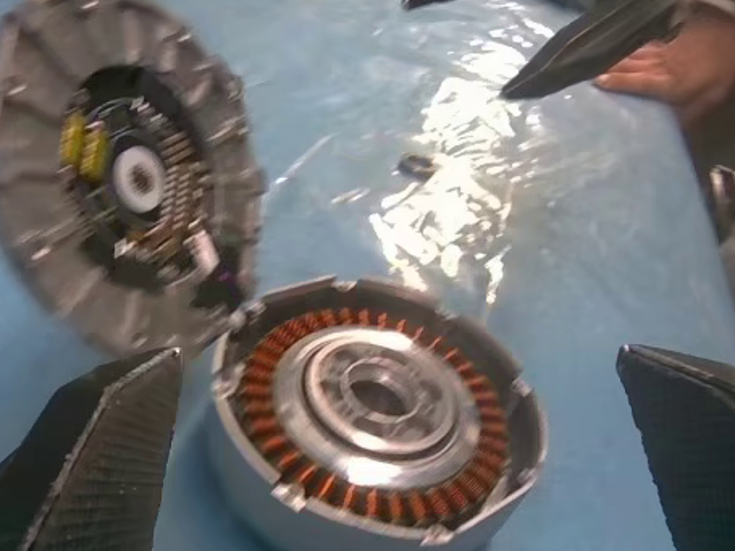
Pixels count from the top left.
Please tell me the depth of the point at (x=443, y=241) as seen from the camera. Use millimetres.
About 302 mm from the camera.

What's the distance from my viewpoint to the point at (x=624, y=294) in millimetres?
312 mm from the camera.

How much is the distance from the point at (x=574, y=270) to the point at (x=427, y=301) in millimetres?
It's about 143 mm.

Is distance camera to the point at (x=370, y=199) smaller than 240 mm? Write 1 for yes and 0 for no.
0

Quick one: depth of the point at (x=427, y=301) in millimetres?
That's 200 mm.

